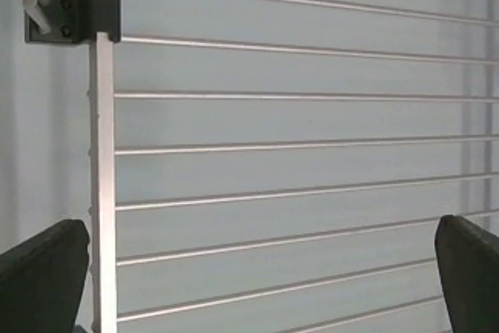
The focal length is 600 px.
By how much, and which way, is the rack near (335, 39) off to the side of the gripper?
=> 0.043 m to the right
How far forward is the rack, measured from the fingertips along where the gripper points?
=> 0.202 m
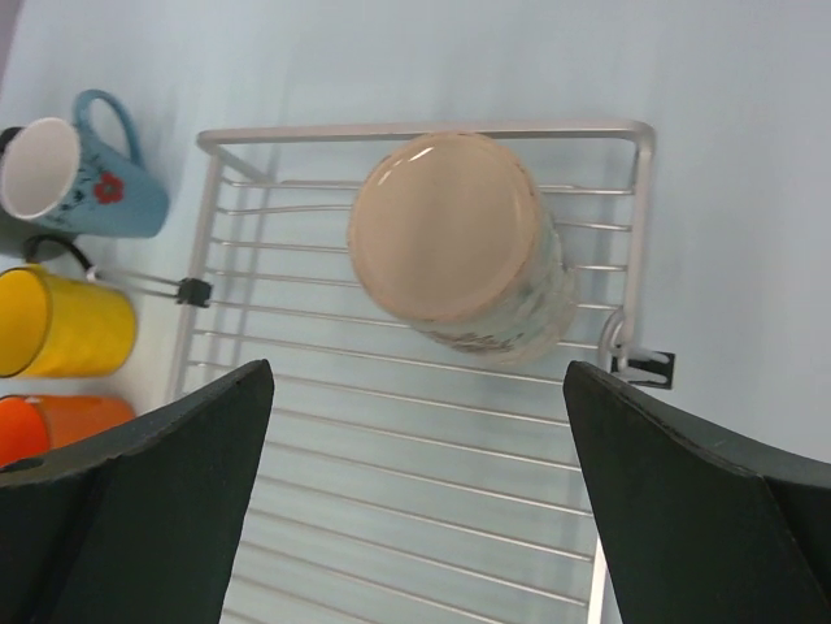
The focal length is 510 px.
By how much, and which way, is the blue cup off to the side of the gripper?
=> 0.268 m to the left
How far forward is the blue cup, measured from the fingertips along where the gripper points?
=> 0.237 m
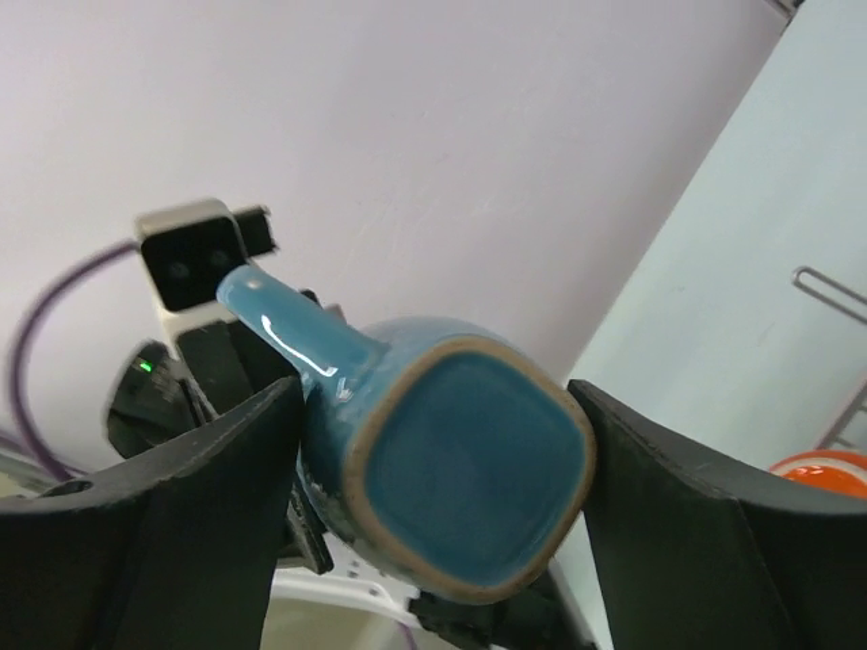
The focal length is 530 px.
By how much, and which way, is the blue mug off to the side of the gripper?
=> 0.003 m to the right
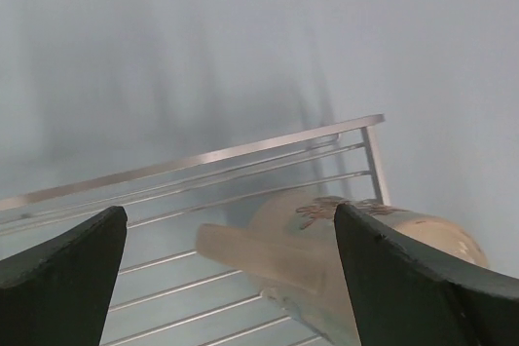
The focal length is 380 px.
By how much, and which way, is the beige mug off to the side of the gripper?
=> 0.029 m to the right
